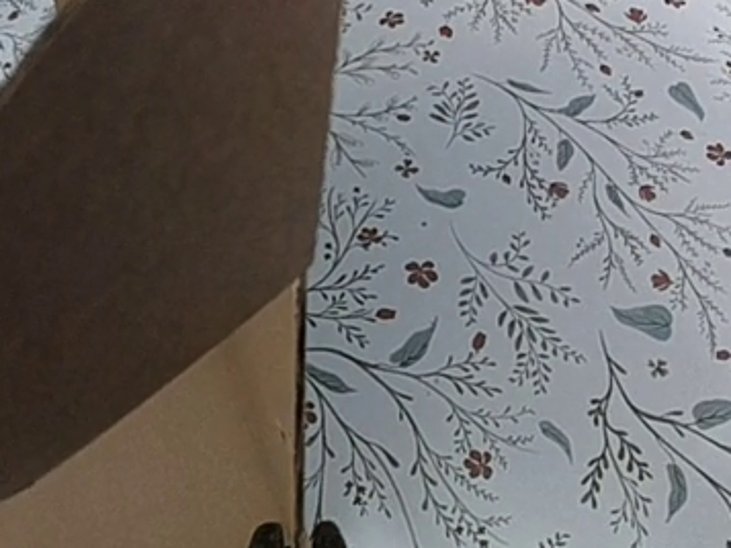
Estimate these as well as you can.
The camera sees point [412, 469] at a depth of 0.32 meters.
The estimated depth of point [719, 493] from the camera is 0.30 meters.
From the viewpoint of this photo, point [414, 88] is 0.43 meters away.
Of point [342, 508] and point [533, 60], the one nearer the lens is point [342, 508].
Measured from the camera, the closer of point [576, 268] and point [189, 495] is point [189, 495].
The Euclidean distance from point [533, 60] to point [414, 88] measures 0.08 meters.
